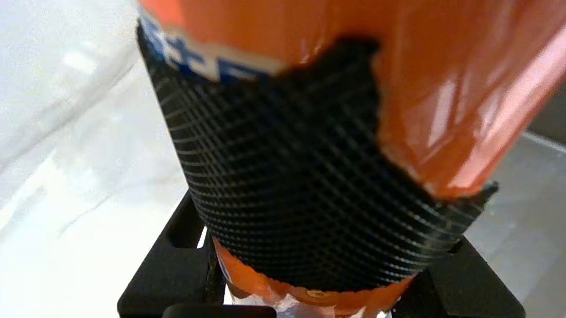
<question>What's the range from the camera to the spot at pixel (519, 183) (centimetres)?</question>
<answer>59.2 cm</answer>
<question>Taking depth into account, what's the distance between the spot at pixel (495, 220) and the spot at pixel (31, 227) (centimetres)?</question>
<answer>70.5 cm</answer>
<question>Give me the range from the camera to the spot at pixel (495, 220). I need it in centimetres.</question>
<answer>58.3 cm</answer>
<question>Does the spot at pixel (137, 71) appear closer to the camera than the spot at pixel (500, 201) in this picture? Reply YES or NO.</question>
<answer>YES</answer>
